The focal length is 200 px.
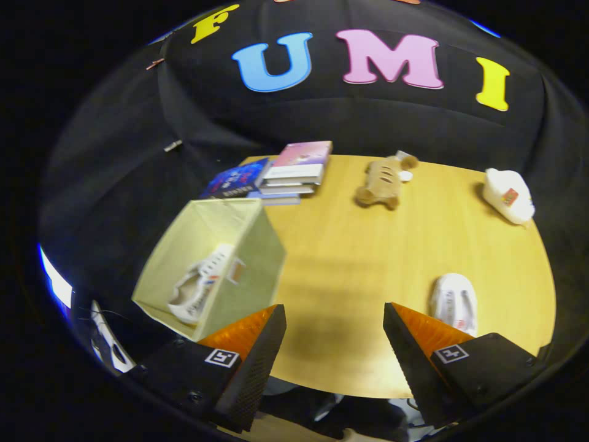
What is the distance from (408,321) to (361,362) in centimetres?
25.1

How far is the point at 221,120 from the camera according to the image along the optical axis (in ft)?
2.728

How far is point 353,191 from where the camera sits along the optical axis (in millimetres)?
561

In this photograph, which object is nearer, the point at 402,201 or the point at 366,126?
the point at 402,201

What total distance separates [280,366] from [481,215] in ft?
2.068

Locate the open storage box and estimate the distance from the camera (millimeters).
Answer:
(256, 245), 342 millimeters

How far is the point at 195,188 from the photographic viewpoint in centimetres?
105.6

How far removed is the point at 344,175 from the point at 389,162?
0.160 meters

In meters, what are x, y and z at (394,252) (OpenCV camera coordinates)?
(0.208, 0.075, 0.381)

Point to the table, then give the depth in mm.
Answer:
(359, 258), 399 mm

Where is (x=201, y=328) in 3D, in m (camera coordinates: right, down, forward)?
(-0.126, 0.148, 0.200)

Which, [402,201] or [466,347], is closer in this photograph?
[466,347]

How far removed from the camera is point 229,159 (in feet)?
3.341

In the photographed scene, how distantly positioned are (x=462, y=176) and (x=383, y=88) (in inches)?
17.59

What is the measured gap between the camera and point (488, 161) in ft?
1.644

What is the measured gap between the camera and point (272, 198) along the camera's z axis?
0.578 metres

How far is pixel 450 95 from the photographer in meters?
0.395

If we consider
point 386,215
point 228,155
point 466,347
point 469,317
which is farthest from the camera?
point 228,155

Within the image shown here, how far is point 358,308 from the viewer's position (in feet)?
1.051
